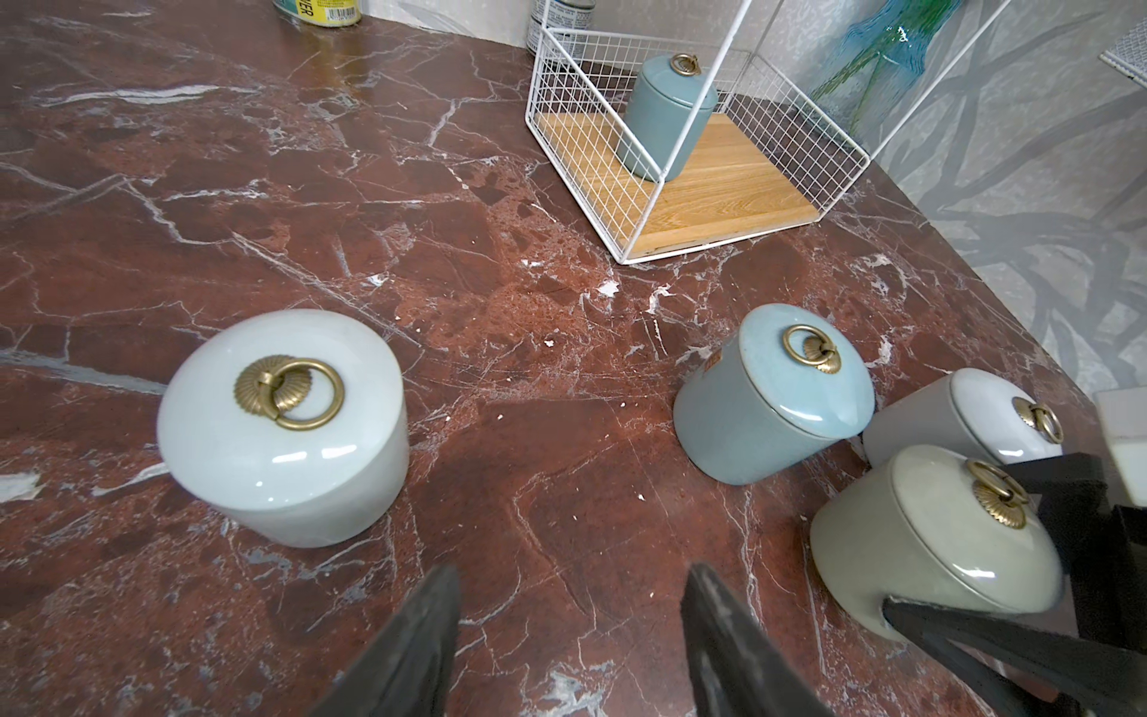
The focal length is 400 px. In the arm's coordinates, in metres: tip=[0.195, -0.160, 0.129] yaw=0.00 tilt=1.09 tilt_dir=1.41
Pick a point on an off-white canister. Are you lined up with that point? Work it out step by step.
Off-white canister: pixel (926, 533)
Going straight down, the gripper lands at: (496, 616)
Gap right in the picture ~ 0.179 m
Gap up in the picture ~ 0.028 m
Picture right, in the arm's axes = (cos(yaw), sin(yaw)) = (cos(0.00), sin(0.00)) = (1.000, 0.000)
Picture up, in the arm's axes = (-sin(yaw), cos(yaw)) = (0.000, 1.000)
Move = gap right * picture right + gap up * picture up = 0.179 * (1.000, 0.000) + 0.028 * (0.000, 1.000) = (0.179, 0.028) m
Goal = tip + move = (0.195, -0.160) + (0.179, 0.028) = (0.374, -0.132) m
Distance to move = sqrt(0.179**2 + 0.028**2) = 0.181 m
Lined up (within 0.02 m)? 0.181 >= 0.02, so no
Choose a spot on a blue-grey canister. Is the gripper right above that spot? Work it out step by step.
Blue-grey canister: pixel (778, 394)
Going straight down, the gripper lands at: (496, 616)
Gap right in the picture ~ 0.121 m
Gap up in the picture ~ 0.088 m
Picture right, in the arm's axes = (cos(yaw), sin(yaw)) = (cos(0.00), sin(0.00)) = (1.000, 0.000)
Picture up, in the arm's axes = (-sin(yaw), cos(yaw)) = (0.000, 1.000)
Move = gap right * picture right + gap up * picture up = 0.121 * (1.000, 0.000) + 0.088 * (0.000, 1.000) = (0.121, 0.088) m
Goal = tip + move = (0.195, -0.160) + (0.121, 0.088) = (0.316, -0.072) m
Distance to move = sqrt(0.121**2 + 0.088**2) = 0.150 m
Lined up (within 0.02 m)? 0.150 >= 0.02, so no
